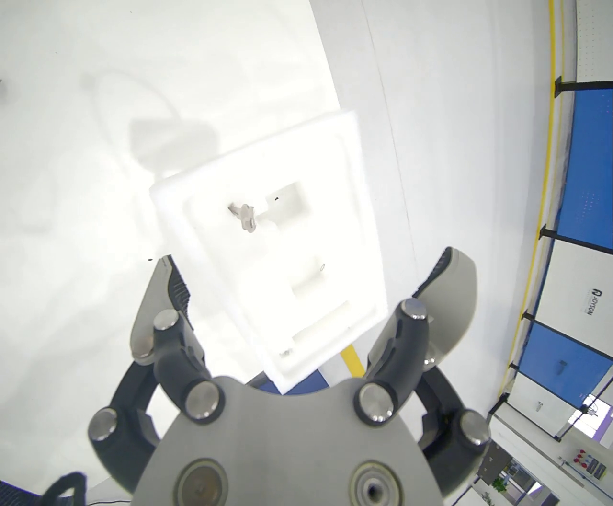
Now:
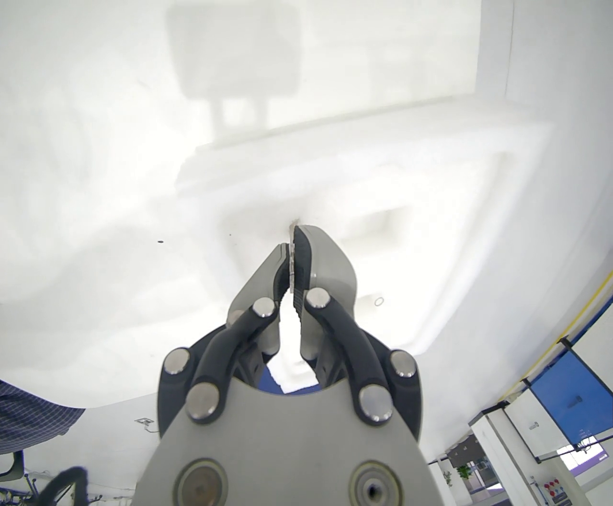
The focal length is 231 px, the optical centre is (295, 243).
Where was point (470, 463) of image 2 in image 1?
[501, 473]
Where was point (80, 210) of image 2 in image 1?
[75, 241]
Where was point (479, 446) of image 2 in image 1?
[503, 451]
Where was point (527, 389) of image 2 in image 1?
[518, 373]
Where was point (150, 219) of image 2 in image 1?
[135, 240]
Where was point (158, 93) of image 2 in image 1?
[140, 145]
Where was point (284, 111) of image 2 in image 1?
[225, 147]
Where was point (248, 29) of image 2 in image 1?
[195, 103]
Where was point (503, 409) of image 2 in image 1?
[506, 402]
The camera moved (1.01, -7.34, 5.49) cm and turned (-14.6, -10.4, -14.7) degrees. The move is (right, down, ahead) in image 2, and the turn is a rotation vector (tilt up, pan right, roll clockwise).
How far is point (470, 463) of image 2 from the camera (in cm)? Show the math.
Same point in image 1: (501, 473)
Lens distortion: too large to triangulate
Depth: about 373.0 cm
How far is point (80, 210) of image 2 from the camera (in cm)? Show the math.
Same point in image 1: (75, 241)
Lens distortion: too large to triangulate
Depth: about 15.6 cm
